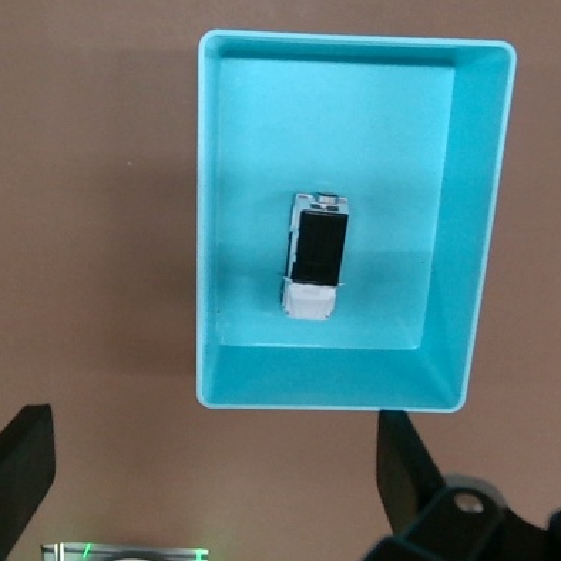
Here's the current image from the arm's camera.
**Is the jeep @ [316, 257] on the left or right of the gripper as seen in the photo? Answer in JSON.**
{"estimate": "right"}

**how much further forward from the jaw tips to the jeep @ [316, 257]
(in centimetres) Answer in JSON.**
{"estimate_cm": 34.5}

